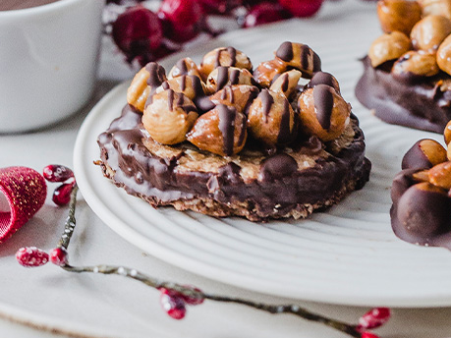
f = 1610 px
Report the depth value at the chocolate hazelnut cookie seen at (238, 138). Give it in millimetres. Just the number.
371
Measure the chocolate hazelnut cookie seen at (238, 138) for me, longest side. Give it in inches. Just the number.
2.4
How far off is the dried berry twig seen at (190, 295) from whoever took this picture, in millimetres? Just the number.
344
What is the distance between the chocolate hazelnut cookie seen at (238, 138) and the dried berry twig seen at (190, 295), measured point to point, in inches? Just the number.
1.8
